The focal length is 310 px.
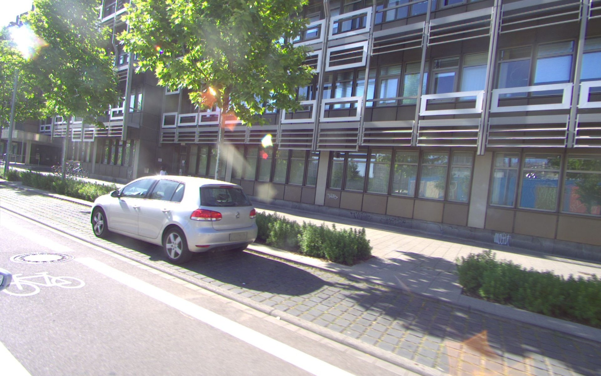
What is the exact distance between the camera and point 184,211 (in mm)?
5378

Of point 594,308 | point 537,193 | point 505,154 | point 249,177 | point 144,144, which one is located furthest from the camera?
point 144,144

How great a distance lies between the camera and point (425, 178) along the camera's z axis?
14007 millimetres

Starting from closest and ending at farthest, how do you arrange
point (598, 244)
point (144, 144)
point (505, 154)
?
point (598, 244), point (505, 154), point (144, 144)

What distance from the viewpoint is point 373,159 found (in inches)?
610

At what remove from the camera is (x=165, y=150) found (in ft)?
81.5

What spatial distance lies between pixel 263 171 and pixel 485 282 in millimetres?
15823

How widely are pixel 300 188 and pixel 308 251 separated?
427 inches

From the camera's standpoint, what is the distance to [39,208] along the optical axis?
10050 mm

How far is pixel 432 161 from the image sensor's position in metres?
13.9

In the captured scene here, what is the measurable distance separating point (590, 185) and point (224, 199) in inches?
690

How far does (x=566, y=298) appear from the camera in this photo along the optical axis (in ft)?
16.1

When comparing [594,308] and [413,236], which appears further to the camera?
[413,236]

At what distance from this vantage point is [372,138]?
46.3 feet

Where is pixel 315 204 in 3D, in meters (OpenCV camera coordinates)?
(0.74, 0.44, 16.92)

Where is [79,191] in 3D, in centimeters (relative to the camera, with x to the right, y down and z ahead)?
(-912, -18, 1268)

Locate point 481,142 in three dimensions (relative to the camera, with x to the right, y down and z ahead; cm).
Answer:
(668, -194, 1148)

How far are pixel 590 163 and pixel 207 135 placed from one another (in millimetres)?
20237

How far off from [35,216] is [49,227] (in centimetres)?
172

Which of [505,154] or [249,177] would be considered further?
[249,177]

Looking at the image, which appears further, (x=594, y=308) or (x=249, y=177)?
(x=249, y=177)

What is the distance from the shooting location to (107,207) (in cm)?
657

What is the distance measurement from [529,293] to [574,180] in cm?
1417
